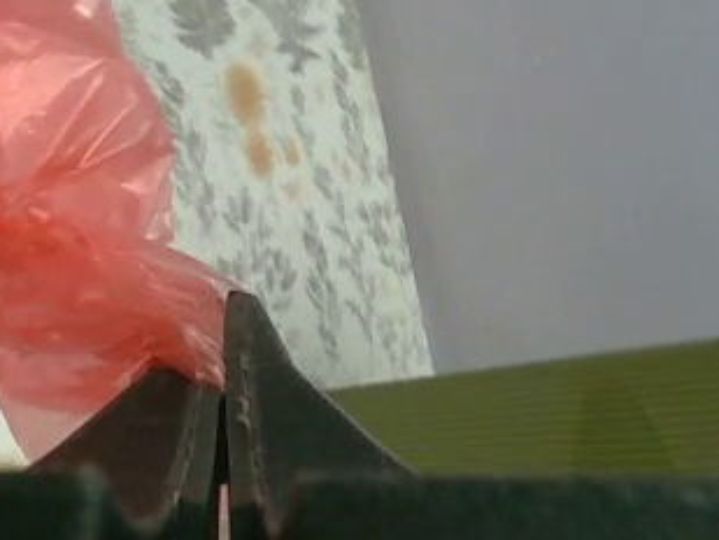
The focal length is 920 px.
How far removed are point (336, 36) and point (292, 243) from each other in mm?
186

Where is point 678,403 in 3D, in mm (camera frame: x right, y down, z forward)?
(131, 55, 407)

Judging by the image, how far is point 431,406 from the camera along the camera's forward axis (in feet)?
1.582

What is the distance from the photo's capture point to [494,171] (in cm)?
72.9

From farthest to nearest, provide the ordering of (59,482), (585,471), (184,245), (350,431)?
(184,245) > (585,471) > (350,431) > (59,482)

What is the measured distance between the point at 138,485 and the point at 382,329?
624 millimetres

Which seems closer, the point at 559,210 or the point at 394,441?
the point at 394,441

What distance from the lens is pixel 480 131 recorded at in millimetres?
727

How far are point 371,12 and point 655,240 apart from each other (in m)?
0.279

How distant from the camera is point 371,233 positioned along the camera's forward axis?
70.2cm

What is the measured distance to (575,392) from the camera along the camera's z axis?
442 mm

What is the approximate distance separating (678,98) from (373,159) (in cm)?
22.0

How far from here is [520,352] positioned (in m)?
0.754

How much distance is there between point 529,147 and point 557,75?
0.189 ft

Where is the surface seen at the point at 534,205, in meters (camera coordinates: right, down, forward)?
(0.132, -0.050, 0.723)

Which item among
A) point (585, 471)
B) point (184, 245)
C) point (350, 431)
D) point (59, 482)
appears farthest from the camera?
point (184, 245)

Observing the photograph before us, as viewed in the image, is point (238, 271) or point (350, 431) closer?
point (350, 431)

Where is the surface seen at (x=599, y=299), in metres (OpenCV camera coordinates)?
(0.177, 0.020, 0.718)

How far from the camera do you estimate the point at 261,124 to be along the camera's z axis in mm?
592

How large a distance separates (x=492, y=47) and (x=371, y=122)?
10.8 cm

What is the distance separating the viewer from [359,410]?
20.01 inches

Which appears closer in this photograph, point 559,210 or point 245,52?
point 245,52

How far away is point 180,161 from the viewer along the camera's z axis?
0.515m
